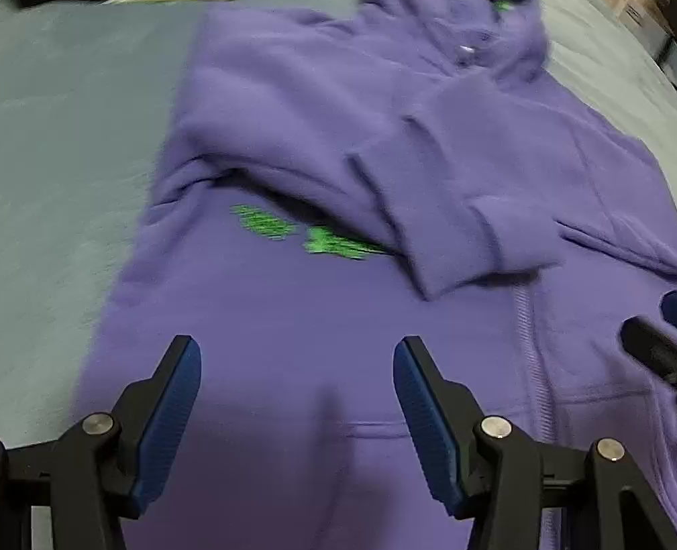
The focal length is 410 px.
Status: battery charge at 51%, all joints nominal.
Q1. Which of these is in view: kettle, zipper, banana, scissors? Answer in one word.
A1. Zipper

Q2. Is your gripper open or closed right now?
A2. The gripper is open.

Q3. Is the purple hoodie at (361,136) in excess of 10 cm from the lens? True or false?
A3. true

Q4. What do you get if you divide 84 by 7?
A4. 84 divided by 7 is 12.

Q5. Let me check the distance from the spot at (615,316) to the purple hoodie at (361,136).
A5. 22.6 cm

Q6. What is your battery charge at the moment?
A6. The battery charge is at 51%.

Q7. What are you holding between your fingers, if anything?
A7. I'm not holding anything between my fingers.

